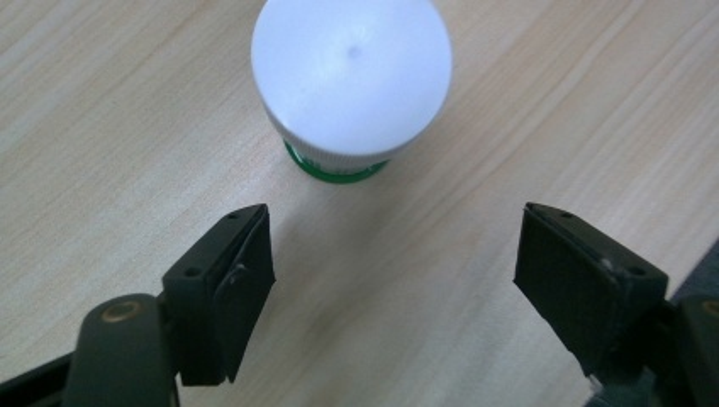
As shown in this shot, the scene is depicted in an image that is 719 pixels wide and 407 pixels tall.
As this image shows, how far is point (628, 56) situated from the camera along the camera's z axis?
0.463 feet

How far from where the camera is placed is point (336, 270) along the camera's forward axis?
124 mm

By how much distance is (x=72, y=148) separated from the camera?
0.380 ft

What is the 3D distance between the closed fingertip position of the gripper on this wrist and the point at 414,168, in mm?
27

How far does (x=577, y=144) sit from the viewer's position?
0.137 m

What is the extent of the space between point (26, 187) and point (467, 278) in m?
0.146

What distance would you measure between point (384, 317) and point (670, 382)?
78 mm

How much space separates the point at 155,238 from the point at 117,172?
24mm

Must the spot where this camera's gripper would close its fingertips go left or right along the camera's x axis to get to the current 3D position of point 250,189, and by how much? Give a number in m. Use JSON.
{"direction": "left", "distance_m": 0.046}

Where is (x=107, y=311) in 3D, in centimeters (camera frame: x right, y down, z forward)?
(-4.2, 1.8, 6.1)

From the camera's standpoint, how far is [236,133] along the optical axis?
0.122 meters

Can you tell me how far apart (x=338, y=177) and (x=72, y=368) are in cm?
8.5

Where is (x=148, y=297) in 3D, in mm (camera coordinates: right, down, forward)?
(-37, 16, 64)

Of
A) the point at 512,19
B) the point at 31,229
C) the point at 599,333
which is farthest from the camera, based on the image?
the point at 512,19

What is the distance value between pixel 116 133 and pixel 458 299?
0.416 ft

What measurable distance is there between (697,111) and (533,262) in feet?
0.380

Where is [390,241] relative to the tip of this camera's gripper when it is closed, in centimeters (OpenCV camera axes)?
(0.1, 0.6, 1.4)

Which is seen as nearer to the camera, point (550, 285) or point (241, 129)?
point (550, 285)

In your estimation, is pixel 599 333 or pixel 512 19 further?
pixel 512 19

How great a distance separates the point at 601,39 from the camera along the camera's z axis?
14.0 centimetres

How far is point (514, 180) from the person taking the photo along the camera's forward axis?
0.133 m

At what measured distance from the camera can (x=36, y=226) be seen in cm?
11.4

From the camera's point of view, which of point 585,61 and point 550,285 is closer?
point 550,285

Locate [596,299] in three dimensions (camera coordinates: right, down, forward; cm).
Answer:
(4.6, 1.8, 7.1)

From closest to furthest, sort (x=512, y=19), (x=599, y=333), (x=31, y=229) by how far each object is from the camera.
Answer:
(x=599, y=333)
(x=31, y=229)
(x=512, y=19)

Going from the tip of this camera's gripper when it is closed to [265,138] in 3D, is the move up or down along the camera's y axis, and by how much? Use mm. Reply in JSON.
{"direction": "up", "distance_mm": 29}

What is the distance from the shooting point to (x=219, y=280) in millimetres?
67
